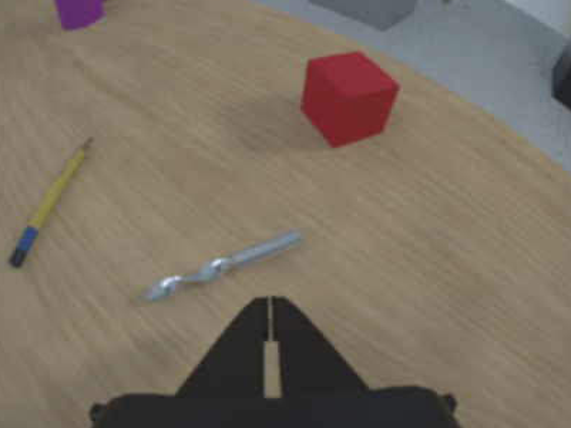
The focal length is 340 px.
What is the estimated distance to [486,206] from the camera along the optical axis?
25.8 cm

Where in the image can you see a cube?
(348,97)

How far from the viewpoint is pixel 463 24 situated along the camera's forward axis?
2.077 metres

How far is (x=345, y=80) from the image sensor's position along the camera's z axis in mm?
241

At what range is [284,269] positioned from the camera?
0.702 feet

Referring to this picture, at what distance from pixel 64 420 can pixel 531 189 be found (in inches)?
16.43

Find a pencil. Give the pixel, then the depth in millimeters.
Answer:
(47, 206), 211 millimeters

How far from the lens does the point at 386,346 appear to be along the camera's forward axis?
0.191 m

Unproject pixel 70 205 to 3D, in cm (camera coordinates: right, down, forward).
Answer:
(-16.2, -0.6, 22.3)

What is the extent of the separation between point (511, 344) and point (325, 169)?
0.636 feet

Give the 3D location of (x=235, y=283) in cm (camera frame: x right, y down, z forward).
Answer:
(-3.0, 4.3, 20.6)

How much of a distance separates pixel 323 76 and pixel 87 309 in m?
0.232

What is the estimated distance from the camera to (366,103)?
245mm

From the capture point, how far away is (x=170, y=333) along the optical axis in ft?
0.603

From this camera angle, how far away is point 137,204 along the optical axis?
22.9cm

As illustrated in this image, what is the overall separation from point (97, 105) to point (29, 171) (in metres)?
0.093
